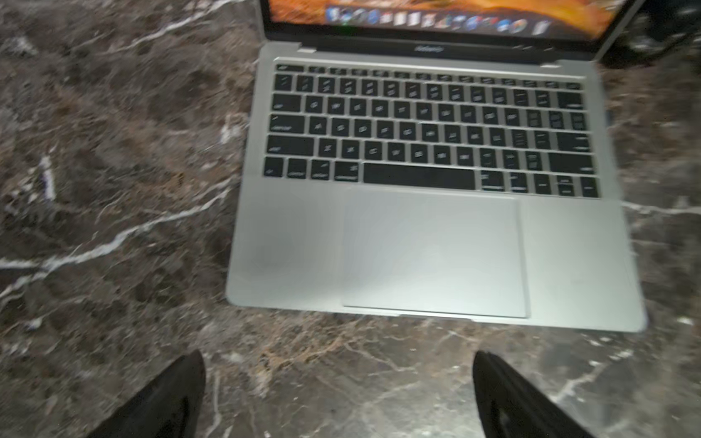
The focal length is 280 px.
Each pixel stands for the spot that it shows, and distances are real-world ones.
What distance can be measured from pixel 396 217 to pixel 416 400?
12.2 cm

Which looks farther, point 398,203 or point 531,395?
point 398,203

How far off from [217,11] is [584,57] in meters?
0.345

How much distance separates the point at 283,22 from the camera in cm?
23.3

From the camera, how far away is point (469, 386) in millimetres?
206

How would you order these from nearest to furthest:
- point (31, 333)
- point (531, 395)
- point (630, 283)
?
point (531, 395) < point (31, 333) < point (630, 283)

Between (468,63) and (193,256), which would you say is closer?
(193,256)

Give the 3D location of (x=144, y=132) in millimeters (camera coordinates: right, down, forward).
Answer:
(-177, -70, 229)

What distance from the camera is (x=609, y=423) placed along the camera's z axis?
20.7 cm

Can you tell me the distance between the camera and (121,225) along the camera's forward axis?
0.213 meters

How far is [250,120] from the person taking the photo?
230 millimetres

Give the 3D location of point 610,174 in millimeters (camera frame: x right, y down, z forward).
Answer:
(219, -36, 245)

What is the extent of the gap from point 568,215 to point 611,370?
0.108 metres

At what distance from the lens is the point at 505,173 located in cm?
23.6

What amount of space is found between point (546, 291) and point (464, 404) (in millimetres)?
99

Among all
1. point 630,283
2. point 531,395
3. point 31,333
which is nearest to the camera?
point 531,395

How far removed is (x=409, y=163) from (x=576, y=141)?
147 millimetres

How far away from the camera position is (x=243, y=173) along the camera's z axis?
0.728 feet

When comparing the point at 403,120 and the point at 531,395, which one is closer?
the point at 531,395

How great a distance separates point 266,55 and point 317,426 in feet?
0.921

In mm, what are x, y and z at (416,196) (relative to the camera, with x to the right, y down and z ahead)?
(52, -17, 226)

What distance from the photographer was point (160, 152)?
22.6 centimetres

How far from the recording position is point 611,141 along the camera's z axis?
0.255m
